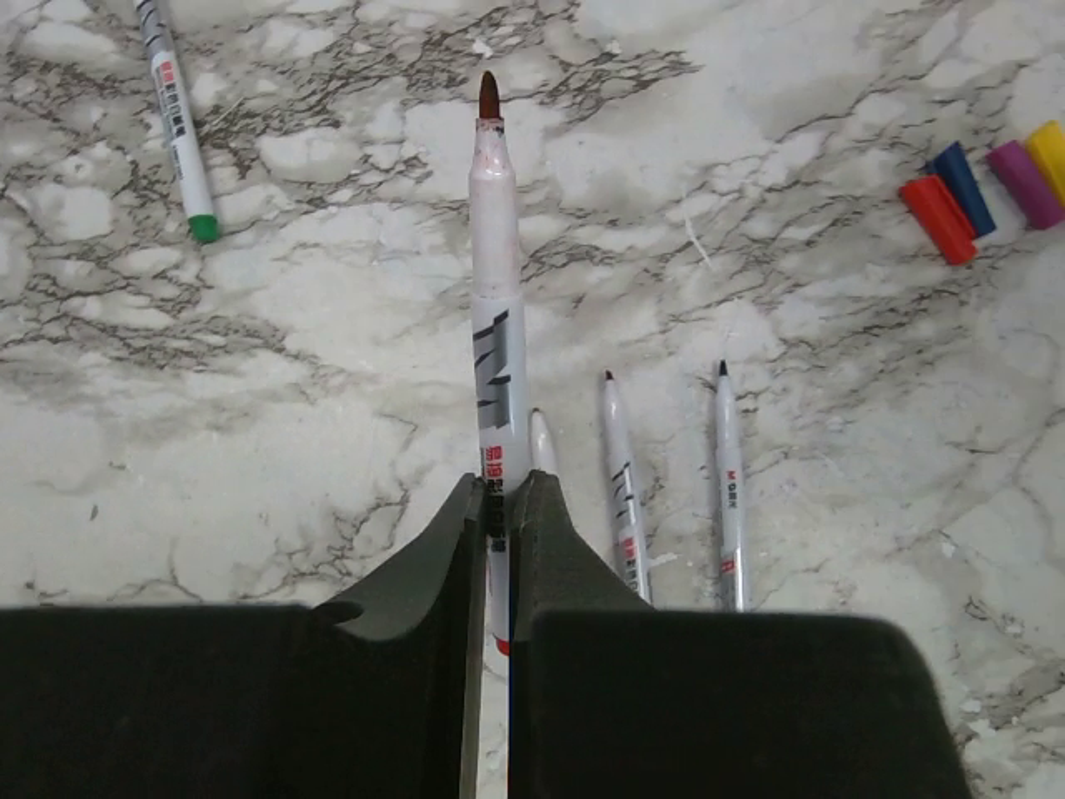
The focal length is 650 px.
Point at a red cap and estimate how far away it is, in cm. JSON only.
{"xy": [926, 195], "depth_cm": 27.1}
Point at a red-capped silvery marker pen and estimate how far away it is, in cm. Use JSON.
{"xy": [496, 307], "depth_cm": 11.8}
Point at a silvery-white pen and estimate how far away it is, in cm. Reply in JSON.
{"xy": [626, 511], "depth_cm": 25.8}
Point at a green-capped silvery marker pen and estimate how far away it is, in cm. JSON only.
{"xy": [153, 29], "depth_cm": 25.0}
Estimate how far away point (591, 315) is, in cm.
26.9
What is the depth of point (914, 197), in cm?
27.4
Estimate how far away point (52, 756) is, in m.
0.029
